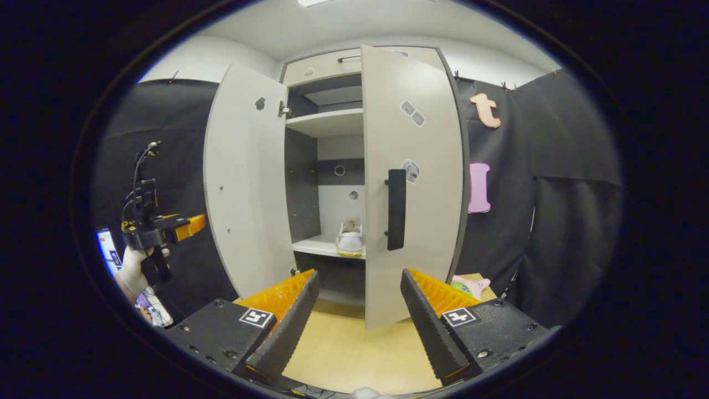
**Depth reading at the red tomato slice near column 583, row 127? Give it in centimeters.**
I don't see the red tomato slice anywhere in the frame.

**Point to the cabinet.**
column 327, row 122

